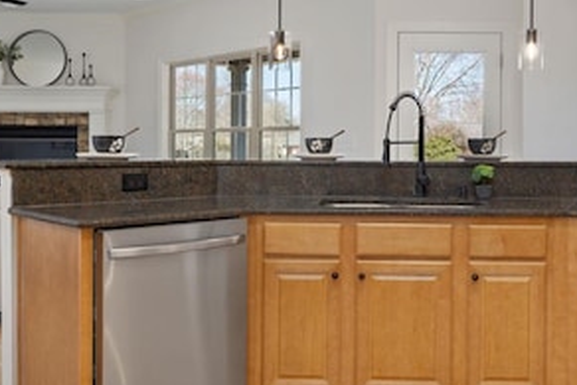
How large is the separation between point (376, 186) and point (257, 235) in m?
0.82

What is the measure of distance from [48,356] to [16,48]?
21.5 feet

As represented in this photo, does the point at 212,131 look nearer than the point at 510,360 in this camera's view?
No

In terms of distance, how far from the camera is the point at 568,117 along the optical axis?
5.66m

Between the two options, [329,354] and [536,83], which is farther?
[536,83]

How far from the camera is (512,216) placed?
9.35 feet

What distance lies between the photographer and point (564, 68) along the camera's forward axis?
562 cm

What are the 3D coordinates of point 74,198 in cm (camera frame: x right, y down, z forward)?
(-93, 2, 314)

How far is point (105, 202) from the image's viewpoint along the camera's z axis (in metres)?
3.20

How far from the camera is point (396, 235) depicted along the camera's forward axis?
2923mm

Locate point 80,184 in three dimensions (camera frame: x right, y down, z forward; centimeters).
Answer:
(-91, -4, 315)

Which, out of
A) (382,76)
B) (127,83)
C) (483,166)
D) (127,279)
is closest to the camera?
(127,279)

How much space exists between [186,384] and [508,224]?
4.77ft

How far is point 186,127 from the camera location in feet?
25.6

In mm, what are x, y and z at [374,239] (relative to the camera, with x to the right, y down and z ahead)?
(369, 198, 2933)

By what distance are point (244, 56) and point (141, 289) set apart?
463cm

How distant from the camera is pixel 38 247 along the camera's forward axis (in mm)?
2814

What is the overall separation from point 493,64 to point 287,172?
8.23 ft

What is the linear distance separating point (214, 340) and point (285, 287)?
368 mm

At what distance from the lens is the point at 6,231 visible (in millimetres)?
2989

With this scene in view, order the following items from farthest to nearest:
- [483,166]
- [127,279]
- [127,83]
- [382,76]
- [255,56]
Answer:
[127,83] → [255,56] → [382,76] → [483,166] → [127,279]

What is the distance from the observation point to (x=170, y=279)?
8.89ft

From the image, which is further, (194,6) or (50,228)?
(194,6)
